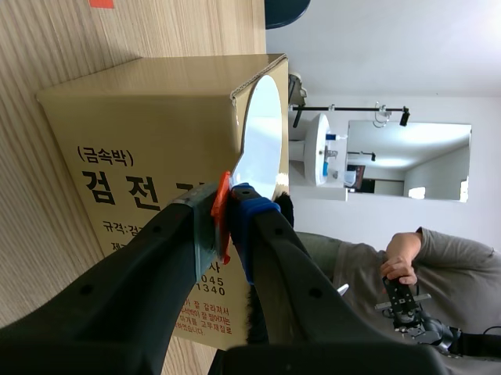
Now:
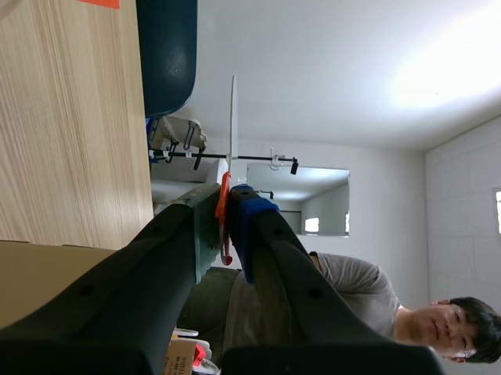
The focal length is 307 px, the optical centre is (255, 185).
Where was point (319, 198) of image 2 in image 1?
[429, 165]
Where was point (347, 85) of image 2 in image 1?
[481, 16]
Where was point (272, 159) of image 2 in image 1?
[378, 110]
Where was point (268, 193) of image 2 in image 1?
[369, 154]
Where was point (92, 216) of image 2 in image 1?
hidden
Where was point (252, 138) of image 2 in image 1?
[355, 94]
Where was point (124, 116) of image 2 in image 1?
[249, 16]
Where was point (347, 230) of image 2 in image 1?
[462, 199]
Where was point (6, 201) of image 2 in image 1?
[169, 44]
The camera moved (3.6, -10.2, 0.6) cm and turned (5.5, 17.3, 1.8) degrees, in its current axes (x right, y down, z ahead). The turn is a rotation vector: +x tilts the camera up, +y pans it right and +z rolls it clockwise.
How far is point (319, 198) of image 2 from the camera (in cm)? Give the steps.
Same point in image 1: (429, 165)
Lens distortion: small
Corrected for the turn = (429, 165) rotated by (-5.5, -17.3, -1.8) degrees = (321, 192)
Disparity in y = 192 - 198 = -6 px, too small to triangulate
Depth by eye ≈ 293.7 cm
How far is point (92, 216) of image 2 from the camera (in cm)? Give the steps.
Same point in image 1: hidden, so can't triangulate
Depth by eye ≈ 35.2 cm
